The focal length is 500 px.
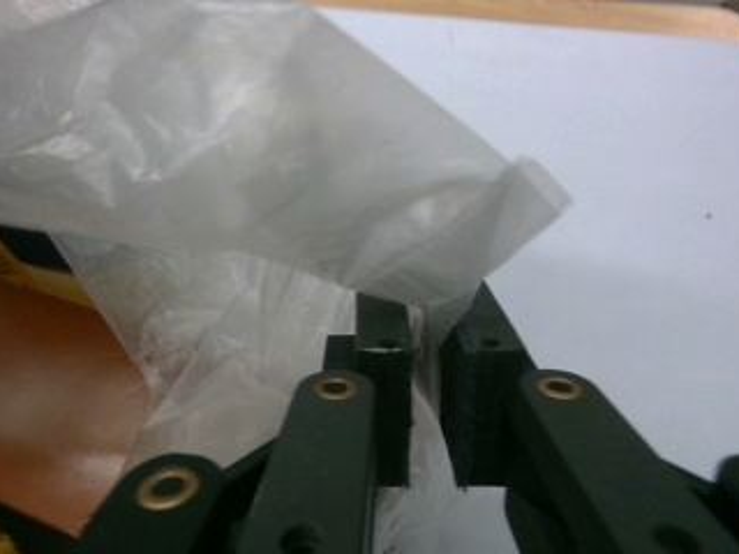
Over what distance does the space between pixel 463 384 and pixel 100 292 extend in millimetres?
135

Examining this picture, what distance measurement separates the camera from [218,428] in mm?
141

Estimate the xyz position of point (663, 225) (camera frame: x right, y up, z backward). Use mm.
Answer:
(129, 23, -217)

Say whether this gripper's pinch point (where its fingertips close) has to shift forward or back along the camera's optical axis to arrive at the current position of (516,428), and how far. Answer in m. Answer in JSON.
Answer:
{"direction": "back", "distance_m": 0.042}

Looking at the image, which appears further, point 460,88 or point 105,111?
point 460,88

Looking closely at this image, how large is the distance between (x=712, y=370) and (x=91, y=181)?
0.200 metres

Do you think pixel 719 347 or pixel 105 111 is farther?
pixel 719 347

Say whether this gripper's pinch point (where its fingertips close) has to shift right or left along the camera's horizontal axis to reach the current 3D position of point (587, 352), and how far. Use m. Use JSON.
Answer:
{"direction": "right", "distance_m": 0.070}

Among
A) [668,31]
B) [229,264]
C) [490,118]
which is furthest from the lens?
[668,31]

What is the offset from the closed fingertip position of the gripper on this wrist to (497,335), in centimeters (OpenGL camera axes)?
(1.1, -0.3, 3.2)

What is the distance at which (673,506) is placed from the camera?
49 millimetres

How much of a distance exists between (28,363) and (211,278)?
58 mm

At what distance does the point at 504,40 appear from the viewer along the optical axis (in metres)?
0.323

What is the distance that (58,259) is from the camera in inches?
6.28

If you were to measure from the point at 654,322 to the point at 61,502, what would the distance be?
194mm

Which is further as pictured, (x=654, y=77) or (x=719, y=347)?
(x=654, y=77)

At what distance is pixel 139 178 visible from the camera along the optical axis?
10.8cm

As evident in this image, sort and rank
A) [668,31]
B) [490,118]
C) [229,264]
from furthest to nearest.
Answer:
[668,31] > [490,118] > [229,264]

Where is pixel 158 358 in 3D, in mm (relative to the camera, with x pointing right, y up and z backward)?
(-68, -26, -162)

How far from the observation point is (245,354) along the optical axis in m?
0.162

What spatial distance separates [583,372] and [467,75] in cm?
19.7

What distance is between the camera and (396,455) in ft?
0.262

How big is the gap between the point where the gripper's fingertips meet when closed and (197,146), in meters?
0.059

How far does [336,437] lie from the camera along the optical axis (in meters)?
0.060

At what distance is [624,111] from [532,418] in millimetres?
257

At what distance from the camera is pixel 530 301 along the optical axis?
19.8 cm

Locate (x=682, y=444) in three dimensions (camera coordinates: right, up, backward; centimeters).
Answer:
(10.1, -5.4, -16.0)
